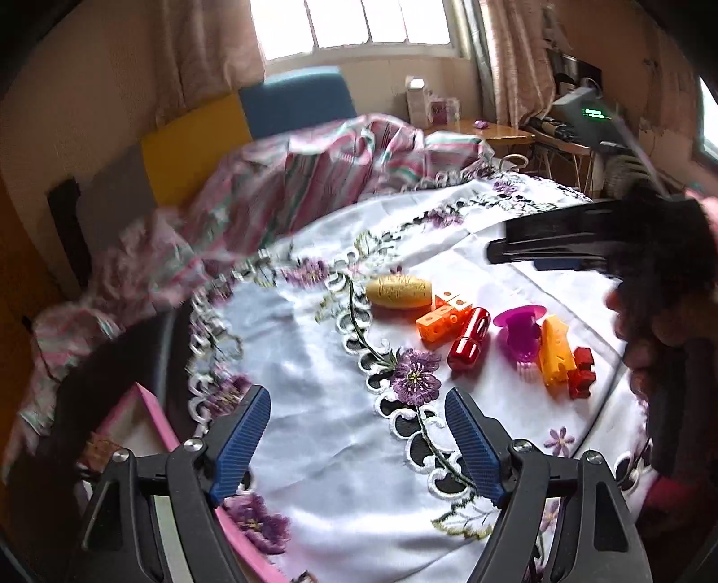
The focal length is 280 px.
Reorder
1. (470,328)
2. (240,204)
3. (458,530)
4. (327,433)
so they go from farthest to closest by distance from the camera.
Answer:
(240,204) > (470,328) > (327,433) > (458,530)

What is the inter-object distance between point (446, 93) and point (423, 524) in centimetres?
167.8

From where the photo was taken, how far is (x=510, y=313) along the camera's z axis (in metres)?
0.23

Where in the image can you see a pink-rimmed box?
[153, 431]

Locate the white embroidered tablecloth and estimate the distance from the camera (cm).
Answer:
(314, 350), 28.5 cm

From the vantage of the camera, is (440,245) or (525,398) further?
(440,245)

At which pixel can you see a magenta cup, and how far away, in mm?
[521, 332], 222 mm

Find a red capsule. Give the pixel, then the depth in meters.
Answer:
[469, 345], 0.231 meters

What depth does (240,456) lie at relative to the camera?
78 mm

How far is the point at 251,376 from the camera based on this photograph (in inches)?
10.66

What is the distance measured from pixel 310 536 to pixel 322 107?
1054 millimetres

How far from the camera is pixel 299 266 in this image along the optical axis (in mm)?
394

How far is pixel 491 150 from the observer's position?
54.6cm

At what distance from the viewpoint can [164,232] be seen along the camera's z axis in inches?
21.77

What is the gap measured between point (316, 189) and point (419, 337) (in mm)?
412

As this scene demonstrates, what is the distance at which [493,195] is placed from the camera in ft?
1.53

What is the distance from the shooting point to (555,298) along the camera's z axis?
0.885ft

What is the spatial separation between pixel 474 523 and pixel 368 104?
1415 mm

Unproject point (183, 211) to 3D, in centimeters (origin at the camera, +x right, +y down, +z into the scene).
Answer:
(-53.7, -31.5, 69.0)

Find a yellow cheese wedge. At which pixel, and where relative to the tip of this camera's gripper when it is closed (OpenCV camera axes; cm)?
(555, 354), offset (17.9, 0.2, 6.8)

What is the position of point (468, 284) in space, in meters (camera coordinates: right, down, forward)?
(0.136, -0.036, 0.315)

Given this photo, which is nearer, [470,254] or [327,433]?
[327,433]
